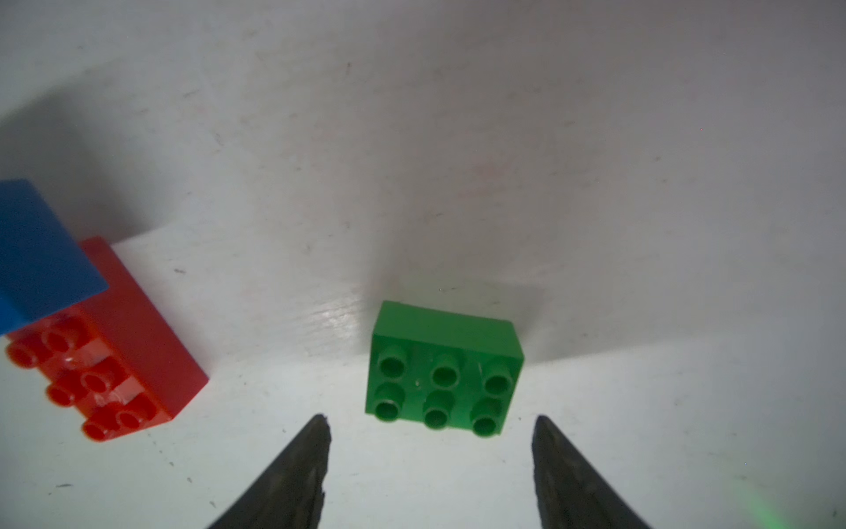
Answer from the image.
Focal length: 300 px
Q1. Gripper needs to face the long red brick @ <137, 338>. What's the shift across and up/down, in centimetres?
A1. left 10.3 / up 1.9

Q2. to get to the glossy green brick @ <444, 366>, which way does the gripper go and how far on each axis
Use centimetres.
A2. right 0.5 / up 2.2 / forward 0.4

Q3. How far in front of the end effector tip, along its axis, is the long red brick @ <137, 338>, in centimetres? Just the number.
A3. 1.9

